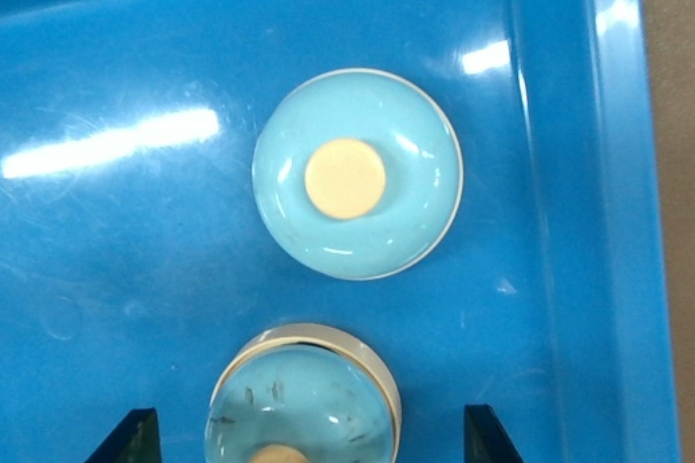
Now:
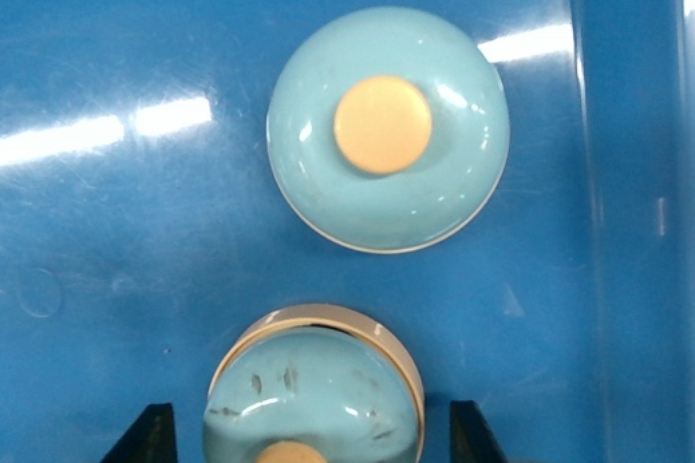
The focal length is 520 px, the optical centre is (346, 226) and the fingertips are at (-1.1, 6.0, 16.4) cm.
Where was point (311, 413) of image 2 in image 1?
[295, 420]
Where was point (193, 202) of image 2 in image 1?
[193, 236]
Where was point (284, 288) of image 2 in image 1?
[275, 309]
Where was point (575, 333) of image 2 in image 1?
[529, 333]
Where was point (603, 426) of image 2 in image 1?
[558, 414]
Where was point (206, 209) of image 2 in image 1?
[205, 242]
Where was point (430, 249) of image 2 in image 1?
[398, 274]
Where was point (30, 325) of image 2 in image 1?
[53, 347]
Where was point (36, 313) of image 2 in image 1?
[59, 336]
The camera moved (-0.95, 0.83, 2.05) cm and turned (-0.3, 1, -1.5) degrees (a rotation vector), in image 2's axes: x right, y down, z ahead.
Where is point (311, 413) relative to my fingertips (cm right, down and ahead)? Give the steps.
Match in image 1: (295, 420)
Lens distortion: small
With the camera's turn undone = (295, 420) rotated by (0.3, -1, 1.5) degrees = (281, 416)
Shift in x = 281 - 311 = -30 px
Pixels from centre = 281 - 346 = -65 px
Depth = (focal length * move right - pixels from centre * move ahead) / shift = (520 * (-0.95) - (-65) * 2.05) / (-30) = (-494 - (-133.25)) / (-30) = -360.75 / (-30) = 12.0 cm
Right of the camera = (x - centre x) * depth / focal length = (311 - 346) * 12.0 / 520 = -0.8 cm
Down from the camera = (y - centre y) * depth / focal length = (413 - 226) * 12.0 / 520 = 4.3 cm
Offset = (right, down, depth) - fingertips = (-0.8, 4.3, 12.0) - (-1.1, 6.0, 16.4) = (0.3, -1.7, -4.4) cm
Would closing now pinch that exact spot? no
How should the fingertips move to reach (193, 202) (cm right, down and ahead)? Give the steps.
Match in image 1: (193, 236)
Lens distortion: small
With the camera's turn undone = (193, 236) rotated by (0.3, -1, 1.5) degrees = (183, 229)
Shift in y = 229 - 202 = 27 px
Pixels from centre = 229 - 226 = 3 px
Depth = (focal length * move down - pixels from centre * move ahead) / shift = (520 * 0.83 - 3 * 2.05) / 27 = (431.6 - 6.15) / 27 = 425.45 / 27 = 15.8 cm
Right of the camera = (x - centre x) * depth / focal length = (193 - 346) * 15.8 / 520 = -4.6 cm
Down from the camera = (y - centre y) * depth / focal length = (202 - 226) * 15.8 / 520 = -0.7 cm
Offset = (right, down, depth) - fingertips = (-4.6, -0.7, 15.8) - (-1.1, 6.0, 16.4) = (-3.5, -6.7, -0.6) cm
Would closing now pinch that exact spot? no
